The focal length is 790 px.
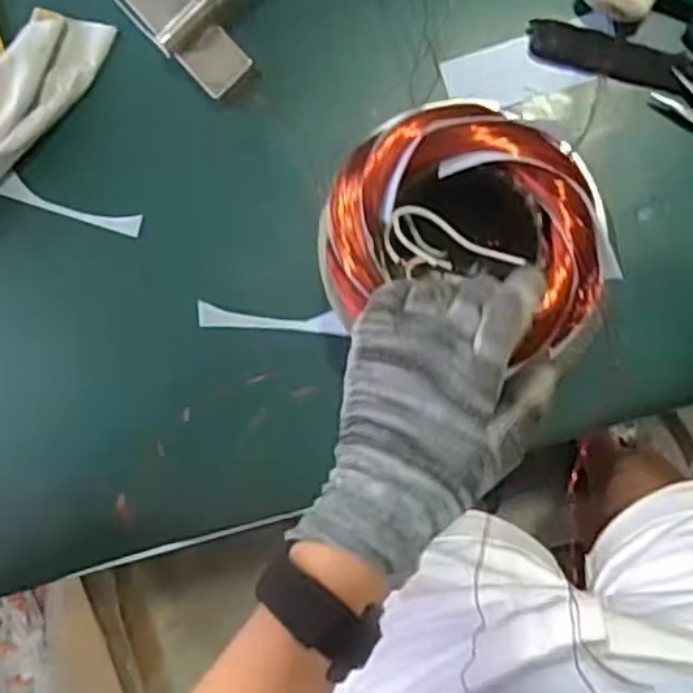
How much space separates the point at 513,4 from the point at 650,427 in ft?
2.81

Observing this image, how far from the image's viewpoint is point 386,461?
36.4 centimetres

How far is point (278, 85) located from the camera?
56.3 centimetres

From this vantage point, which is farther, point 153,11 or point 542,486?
point 542,486

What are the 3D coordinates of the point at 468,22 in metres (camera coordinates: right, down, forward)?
(0.086, -0.227, 0.543)

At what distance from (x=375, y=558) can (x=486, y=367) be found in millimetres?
97

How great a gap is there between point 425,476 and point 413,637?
0.695ft

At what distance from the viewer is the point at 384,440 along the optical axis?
364mm

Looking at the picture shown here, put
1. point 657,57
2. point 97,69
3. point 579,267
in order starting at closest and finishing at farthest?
point 579,267 < point 657,57 < point 97,69

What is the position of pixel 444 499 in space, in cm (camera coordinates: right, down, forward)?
(4.5, 6.9, 36.6)

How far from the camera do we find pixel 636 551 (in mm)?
594

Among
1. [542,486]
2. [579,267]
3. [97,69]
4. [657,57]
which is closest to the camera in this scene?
[579,267]

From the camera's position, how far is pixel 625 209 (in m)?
0.55

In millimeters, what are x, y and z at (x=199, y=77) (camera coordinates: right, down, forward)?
(-102, -188, 545)

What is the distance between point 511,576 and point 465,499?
25.6 centimetres

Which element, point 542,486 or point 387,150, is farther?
point 542,486

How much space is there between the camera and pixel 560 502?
3.903 ft

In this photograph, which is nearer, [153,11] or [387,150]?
[387,150]

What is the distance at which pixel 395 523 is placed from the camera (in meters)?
0.36

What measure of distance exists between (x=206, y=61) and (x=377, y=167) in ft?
0.71

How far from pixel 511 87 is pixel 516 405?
264mm

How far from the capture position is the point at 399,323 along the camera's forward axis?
368 millimetres

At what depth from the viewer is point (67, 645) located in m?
1.08
